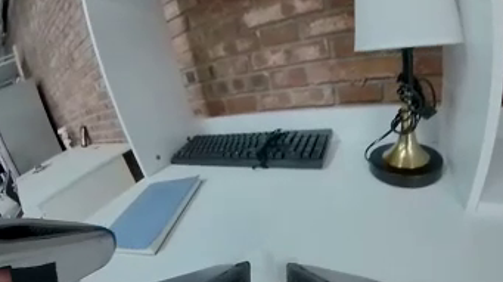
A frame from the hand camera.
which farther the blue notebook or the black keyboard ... black keyboard
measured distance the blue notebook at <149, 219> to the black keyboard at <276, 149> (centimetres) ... 29.2
